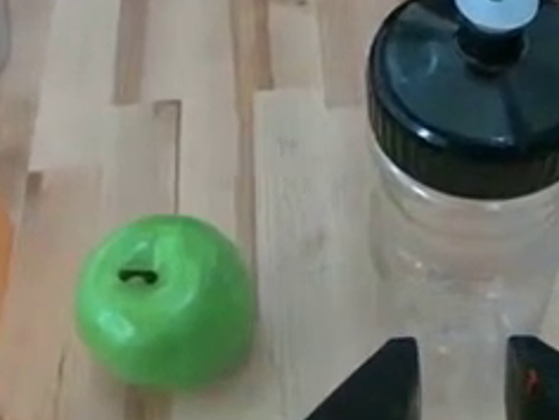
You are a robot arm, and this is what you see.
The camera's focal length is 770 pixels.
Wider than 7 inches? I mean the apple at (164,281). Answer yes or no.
no
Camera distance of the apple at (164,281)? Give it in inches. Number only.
13.0
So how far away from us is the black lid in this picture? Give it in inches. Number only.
7.8
